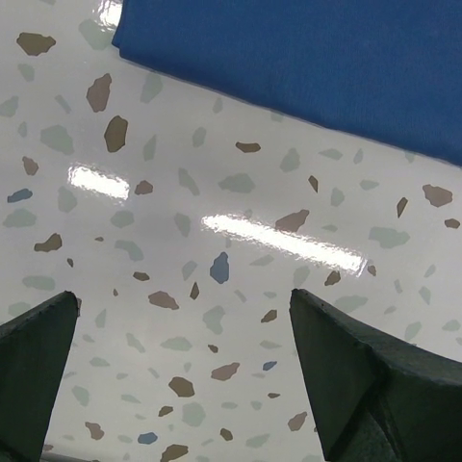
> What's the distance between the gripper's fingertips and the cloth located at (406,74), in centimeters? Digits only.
16.5
